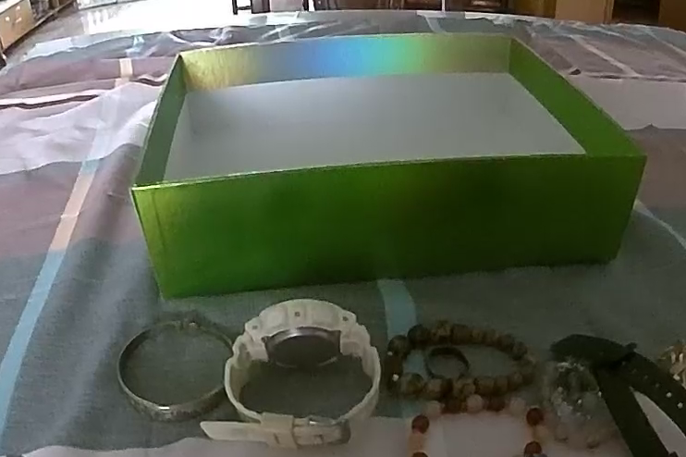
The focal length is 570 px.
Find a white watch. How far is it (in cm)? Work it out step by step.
Location: (301, 333)
Edge pixels: (286, 446), (303, 299)
Apparent span = √((303 − 286)² + (446 − 299)²) = 148 px
Actual span ≈ 6.3 cm
Depth = focal length × actual span / apparent span = 570 × 6.3 / 148 = 24.3 cm
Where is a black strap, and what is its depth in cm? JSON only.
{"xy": [625, 375], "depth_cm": 21.1}
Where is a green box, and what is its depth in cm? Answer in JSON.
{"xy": [476, 187], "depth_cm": 26.5}
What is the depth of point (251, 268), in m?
0.295
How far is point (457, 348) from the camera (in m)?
0.266
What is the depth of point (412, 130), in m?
0.419
